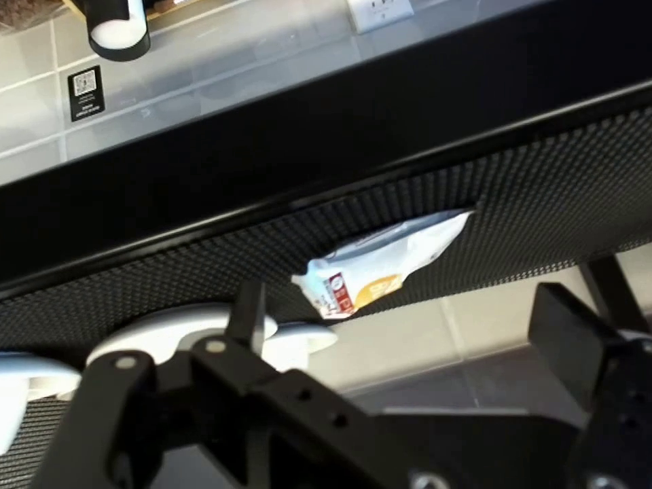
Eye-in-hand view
| depth to the white sachet at (390, 262) | 9.3 in. |
| depth to the cabinet at (272, 146) | 7.7 in. |
| depth to the point at (409, 255) | 9.3 in. |
| depth to the point at (487, 318) | 19.0 in. |
| depth to the point at (250, 384) | 3.7 in. |
